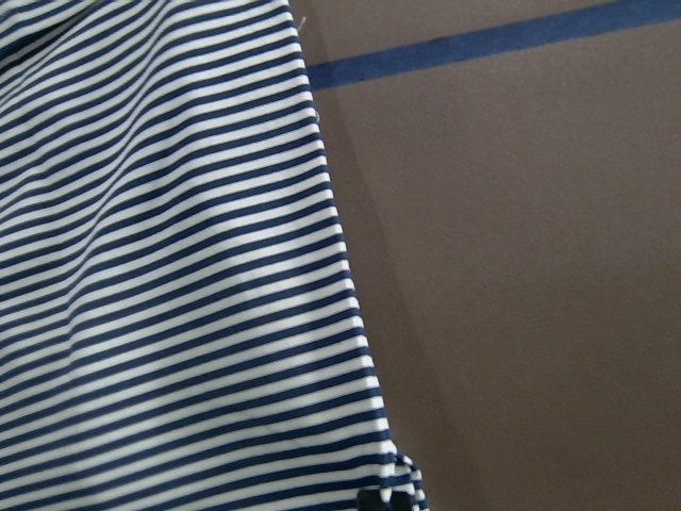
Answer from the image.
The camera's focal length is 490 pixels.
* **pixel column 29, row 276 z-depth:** 0.202 metres.
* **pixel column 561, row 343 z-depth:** 0.157 metres.
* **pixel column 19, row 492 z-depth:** 0.176 metres.
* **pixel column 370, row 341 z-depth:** 0.170 metres.
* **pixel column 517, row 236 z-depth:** 0.163 metres.
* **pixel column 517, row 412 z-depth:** 0.158 metres.
